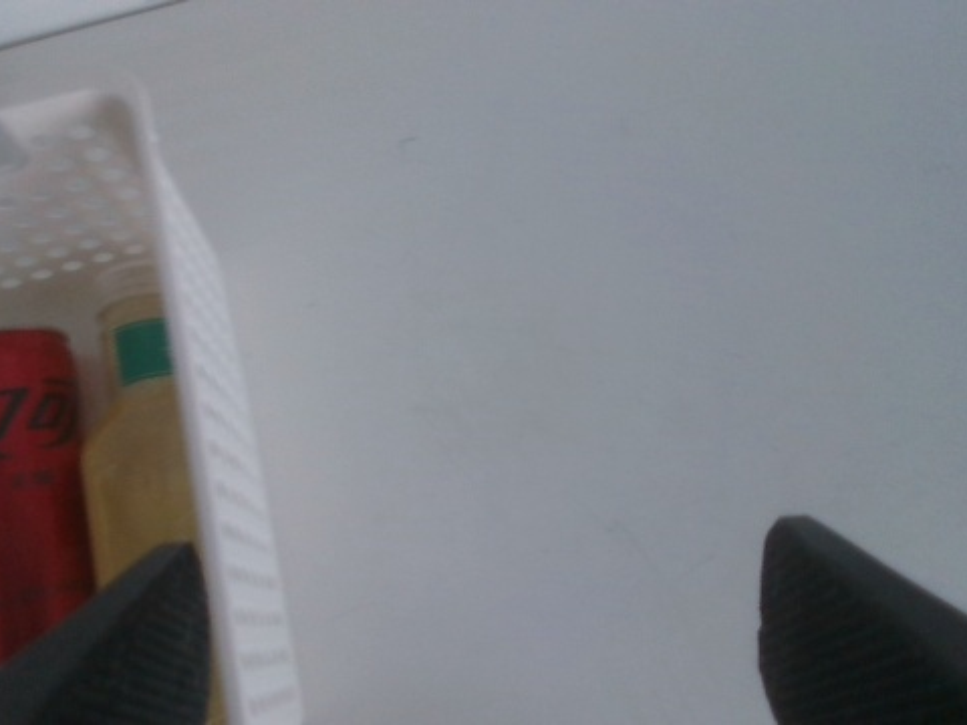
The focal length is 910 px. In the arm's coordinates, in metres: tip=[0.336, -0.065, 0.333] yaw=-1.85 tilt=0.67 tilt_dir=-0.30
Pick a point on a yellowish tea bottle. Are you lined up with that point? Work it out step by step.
Yellowish tea bottle: pixel (142, 464)
Going straight down, the gripper lands at: (479, 635)
Error right in the picture ≈ -0.132 m
Error up in the picture ≈ 0.068 m
Picture right, in the arm's axes = (cos(yaw), sin(yaw)) = (cos(-1.85), sin(-1.85)) = (-0.276, -0.961)
Picture up, in the arm's axes = (-sin(yaw), cos(yaw)) = (0.961, -0.276)
Move = error right · picture right + error up · picture up = -0.132 · (-0.276, -0.961) + 0.068 · (0.961, -0.276) = (0.102, 0.108) m
Target = tip + move = (0.336, -0.065) + (0.102, 0.108) = (0.438, 0.043) m
Length of the move = √(0.102² + 0.108²) = 0.149 m
Lined up (within 0.02 m)? 0.149 ≥ 0.02, so no
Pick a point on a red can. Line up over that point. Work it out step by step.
Red can: pixel (15, 494)
Going straight down, the gripper lands at: (479, 635)
Error right in the picture ≈ -0.182 m
Error up in the picture ≈ 0.059 m
Picture right, in the arm's axes = (cos(yaw), sin(yaw)) = (cos(-1.85), sin(-1.85)) = (-0.276, -0.961)
Picture up, in the arm's axes = (-sin(yaw), cos(yaw)) = (0.961, -0.276)
Move = error right · picture right + error up · picture up = -0.182 · (-0.276, -0.961) + 0.059 · (0.961, -0.276) = (0.107, 0.159) m
Target = tip + move = (0.336, -0.065) + (0.107, 0.159) = (0.443, 0.094) m
Length of the move = √(0.107² + 0.159²) = 0.192 m
Lined up already (within 0.02 m)? 0.192 ≥ 0.02, so no
